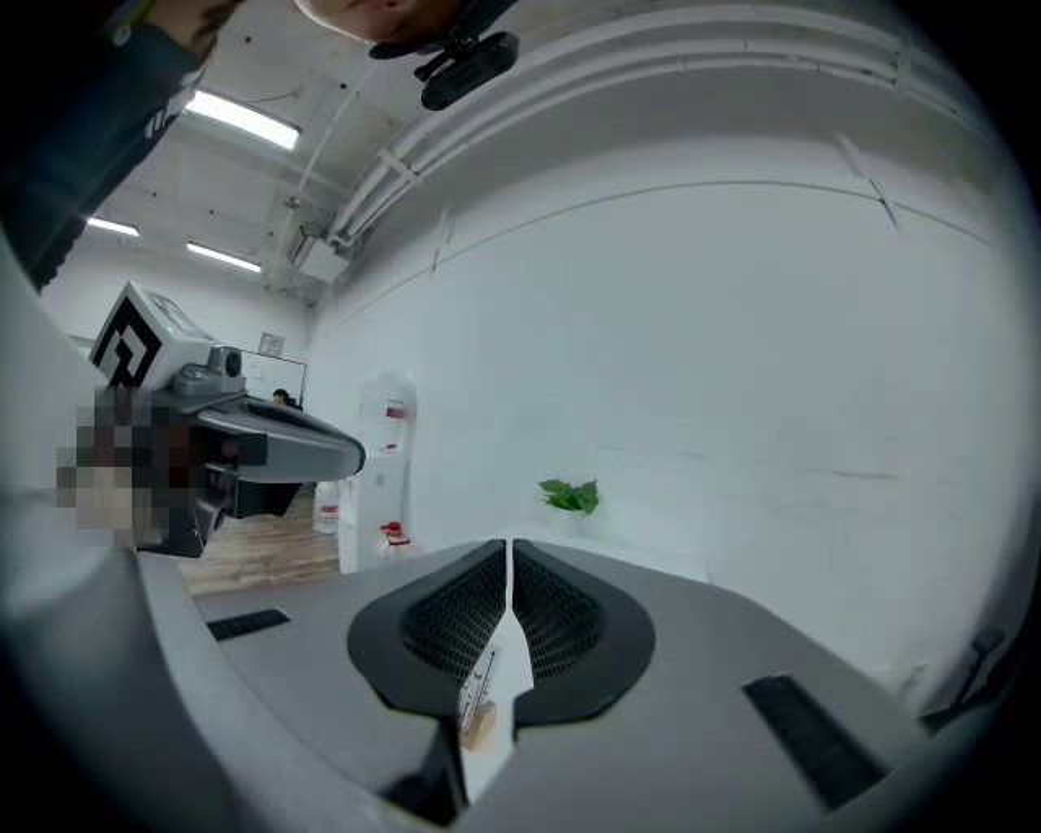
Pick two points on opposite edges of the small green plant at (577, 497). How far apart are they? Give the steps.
Real size ≈ 17.3 cm
Edge pixels: (543, 496), (598, 498)
Size in pixels = √((598 − 543)² + (498 − 496)²) = 55 px
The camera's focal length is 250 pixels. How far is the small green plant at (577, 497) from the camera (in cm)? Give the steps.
Distance from the camera = focal length × real size ÷ size in pixels = 250 × 17.3 ÷ 55 = 78.6 cm
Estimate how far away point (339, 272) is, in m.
2.55
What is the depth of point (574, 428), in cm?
82.7
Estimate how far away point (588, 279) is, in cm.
86.7
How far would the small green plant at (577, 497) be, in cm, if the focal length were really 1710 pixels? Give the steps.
Distance from the camera = focal length × real size ÷ size in pixels = 1710 × 17.3 ÷ 55 = 537.9 cm
